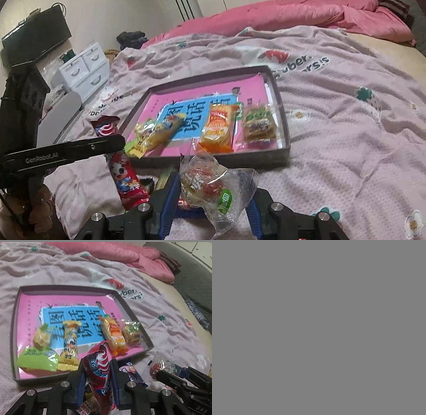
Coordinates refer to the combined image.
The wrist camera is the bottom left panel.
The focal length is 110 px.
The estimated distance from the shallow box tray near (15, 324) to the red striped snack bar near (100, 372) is 19.4 cm.
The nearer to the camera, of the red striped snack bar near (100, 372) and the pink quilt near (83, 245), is the red striped snack bar.
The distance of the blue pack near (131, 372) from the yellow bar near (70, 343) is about 12.5 cm.
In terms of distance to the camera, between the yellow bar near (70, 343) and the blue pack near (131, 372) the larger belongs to the blue pack.
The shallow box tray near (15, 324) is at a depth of 17.2 cm.
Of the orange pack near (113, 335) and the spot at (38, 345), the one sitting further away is the orange pack near (113, 335).
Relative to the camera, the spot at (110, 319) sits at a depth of 27.2 cm.
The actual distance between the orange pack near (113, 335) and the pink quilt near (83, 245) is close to 61.0 cm.
